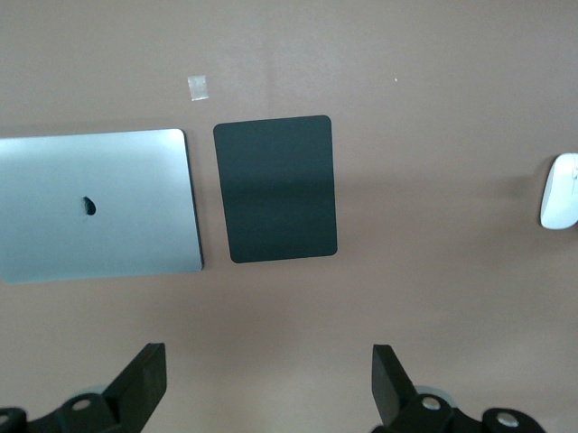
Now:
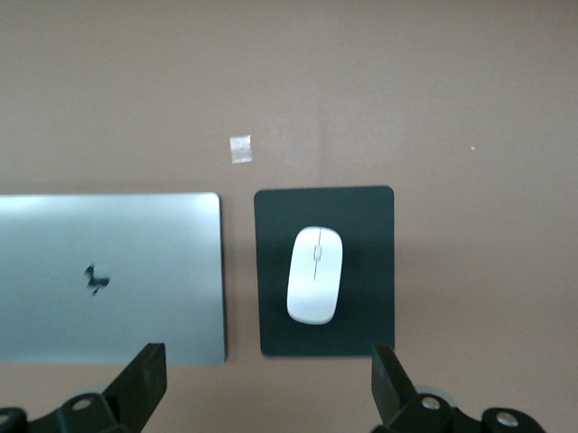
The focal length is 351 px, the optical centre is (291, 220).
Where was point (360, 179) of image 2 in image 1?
[303, 110]
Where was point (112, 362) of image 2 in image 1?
[108, 275]
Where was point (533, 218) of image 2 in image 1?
[444, 138]
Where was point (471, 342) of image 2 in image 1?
[396, 240]
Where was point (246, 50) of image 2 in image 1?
out of view
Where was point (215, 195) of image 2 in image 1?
[179, 130]
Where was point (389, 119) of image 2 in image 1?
[325, 56]
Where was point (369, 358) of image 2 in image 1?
[317, 257]
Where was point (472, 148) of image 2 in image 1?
[396, 80]
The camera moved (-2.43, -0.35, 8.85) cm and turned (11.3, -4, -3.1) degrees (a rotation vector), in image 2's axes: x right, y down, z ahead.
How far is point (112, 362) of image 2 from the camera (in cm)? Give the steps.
Same point in image 1: (108, 275)
Lens distortion: small
Without the rotation = (108, 275) rotated by (-11.3, 4, 3.1) degrees = (126, 336)
Shift in y = 336 - 362 = -26 px
Pixels from centre = 336 - 220 = 116 px
Depth = (focal length · move down - pixels from centre · move ahead) / shift = (351 · (-0.35) - 116 · 8.85) / (-26) = (-122.85 - 1026.6) / (-26) = -1149.45 / (-26) = 44.2 cm
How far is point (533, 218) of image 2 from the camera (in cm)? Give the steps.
Same point in image 1: (444, 138)
Lens distortion: small
Without the rotation = (444, 138) rotated by (-11.3, 4, 3.1) degrees = (472, 216)
Shift in x = 472 - 533 = -61 px
Pixels from centre = 472 - 291 = 181 px
Depth = (focal length · move right - pixels from centre · move ahead) / shift = (351 · (-2.43) - 181 · 8.85) / (-61) = (-852.93 - 1601.85) / (-61) = -2454.78 / (-61) = 40.2 cm
